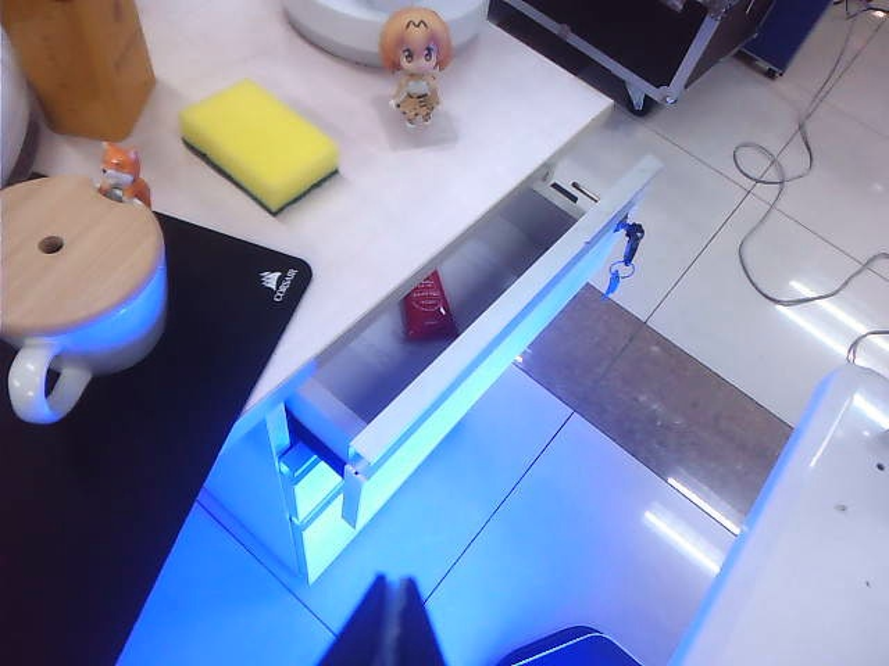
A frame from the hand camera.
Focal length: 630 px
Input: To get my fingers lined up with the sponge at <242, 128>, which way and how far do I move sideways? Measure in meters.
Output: 0.154 m left.
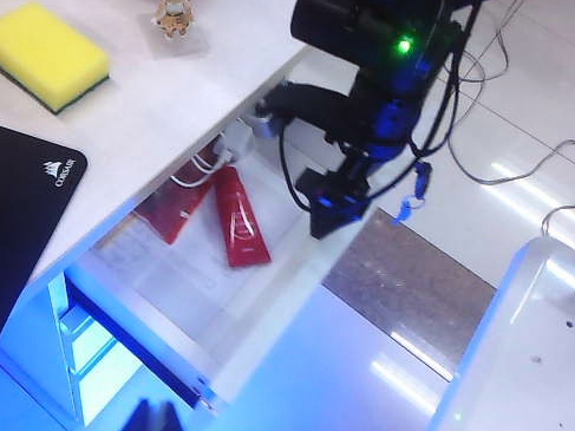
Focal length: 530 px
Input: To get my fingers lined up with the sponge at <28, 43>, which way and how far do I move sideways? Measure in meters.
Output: 0.154 m left.
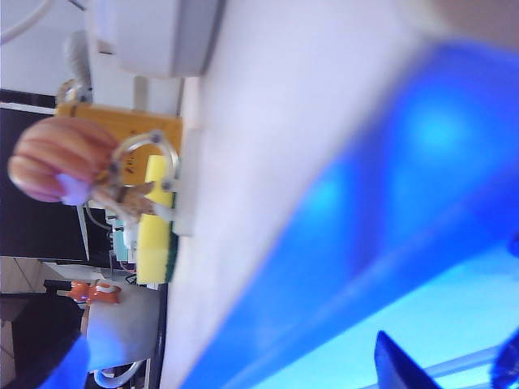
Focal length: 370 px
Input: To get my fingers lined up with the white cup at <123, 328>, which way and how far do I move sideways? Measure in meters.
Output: 0.151 m left.
